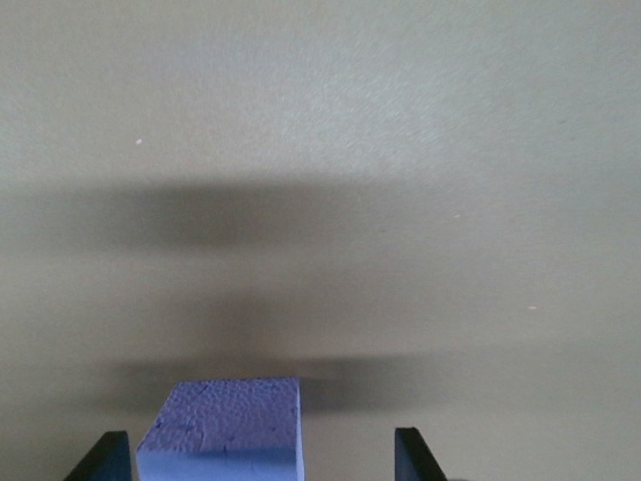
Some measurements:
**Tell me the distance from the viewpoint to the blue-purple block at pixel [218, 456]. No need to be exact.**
16 centimeters.

